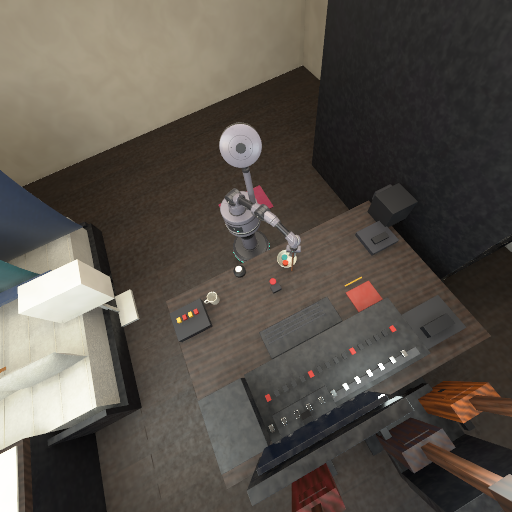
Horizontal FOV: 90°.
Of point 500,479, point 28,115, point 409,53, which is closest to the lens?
point 500,479

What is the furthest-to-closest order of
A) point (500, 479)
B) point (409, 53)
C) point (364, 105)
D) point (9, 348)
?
1. point (9, 348)
2. point (364, 105)
3. point (409, 53)
4. point (500, 479)

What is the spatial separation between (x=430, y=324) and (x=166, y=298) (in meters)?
2.629

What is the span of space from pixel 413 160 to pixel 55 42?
426.2 centimetres

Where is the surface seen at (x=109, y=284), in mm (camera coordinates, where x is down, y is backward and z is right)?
(287, -2547, -1477)

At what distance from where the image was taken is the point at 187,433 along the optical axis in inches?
95.35

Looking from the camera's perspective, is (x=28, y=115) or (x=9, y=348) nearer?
(x=9, y=348)

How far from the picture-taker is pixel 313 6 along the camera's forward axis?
148.98 inches

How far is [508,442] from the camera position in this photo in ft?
6.920

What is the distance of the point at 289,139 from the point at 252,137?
2.639 metres

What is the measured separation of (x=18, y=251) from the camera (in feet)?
9.002

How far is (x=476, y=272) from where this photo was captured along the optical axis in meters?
2.724

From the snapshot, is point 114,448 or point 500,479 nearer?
point 500,479

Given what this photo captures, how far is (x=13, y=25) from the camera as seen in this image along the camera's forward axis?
2831mm

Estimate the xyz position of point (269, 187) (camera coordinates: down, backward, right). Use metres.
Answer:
(-0.967, -3.566, 0.191)

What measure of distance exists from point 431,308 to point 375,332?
0.476 meters

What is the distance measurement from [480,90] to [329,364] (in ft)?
5.977

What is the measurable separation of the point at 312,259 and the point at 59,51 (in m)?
4.030

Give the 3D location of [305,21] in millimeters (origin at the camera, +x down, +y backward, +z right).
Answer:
(-3798, -4091, 802)

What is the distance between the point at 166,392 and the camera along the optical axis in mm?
2599

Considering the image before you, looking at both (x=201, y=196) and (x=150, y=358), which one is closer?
(x=150, y=358)

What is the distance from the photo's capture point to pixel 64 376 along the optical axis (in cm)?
225.1

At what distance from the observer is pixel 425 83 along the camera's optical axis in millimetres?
1634
